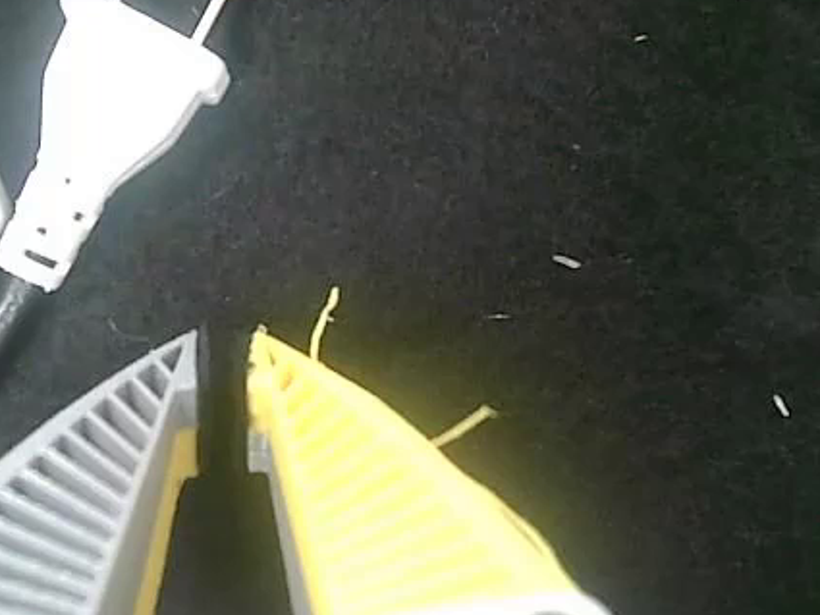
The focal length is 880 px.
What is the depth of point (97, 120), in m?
0.127
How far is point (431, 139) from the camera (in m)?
0.131
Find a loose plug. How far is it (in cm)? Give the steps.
Pixel: (116, 105)
Edges: (44, 87), (187, 124)
Size in pixels = √((187 − 44)² + (124 − 87)²) = 148 px
Actual size ≈ 2.2 cm
Depth = focal length × actual size / size in pixels = 880 × 2.2 / 148 = 13.1 cm
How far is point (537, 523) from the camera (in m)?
0.130
